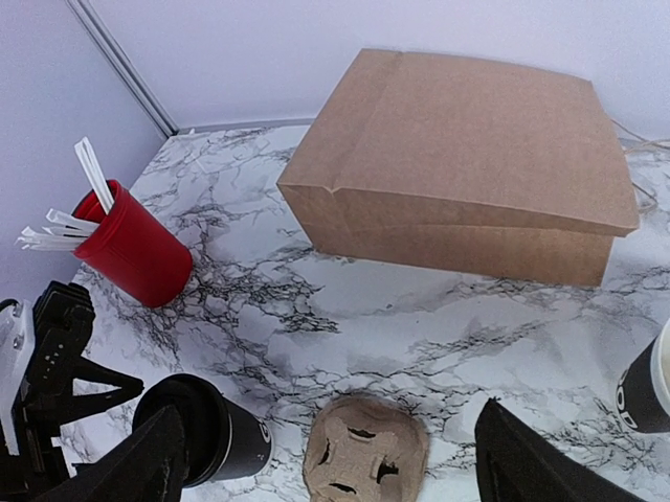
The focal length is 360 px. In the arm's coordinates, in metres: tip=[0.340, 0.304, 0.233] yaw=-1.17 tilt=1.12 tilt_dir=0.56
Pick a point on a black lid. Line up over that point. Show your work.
Black lid: pixel (199, 403)
Where the gripper would land: (406, 457)
Gap right in the picture ≈ -0.131 m
Gap up in the picture ≈ 0.035 m
Picture right, in the arm's axes = (cos(yaw), sin(yaw)) = (cos(-1.17), sin(-1.17)) = (0.390, -0.921)
Picture up, in the arm's axes = (-sin(yaw), cos(yaw)) = (0.921, 0.390)
Move = gap right × picture right + gap up × picture up = -0.131 × (0.390, -0.921) + 0.035 × (0.921, 0.390) = (-0.019, 0.134) m
Target = tip + move = (0.340, 0.304) + (-0.019, 0.134) = (0.321, 0.438) m
Distance to move = √((-0.019)² + 0.134²) = 0.135 m
Lined up before moving (within 0.02 m)? 0.135 ≥ 0.02, so no
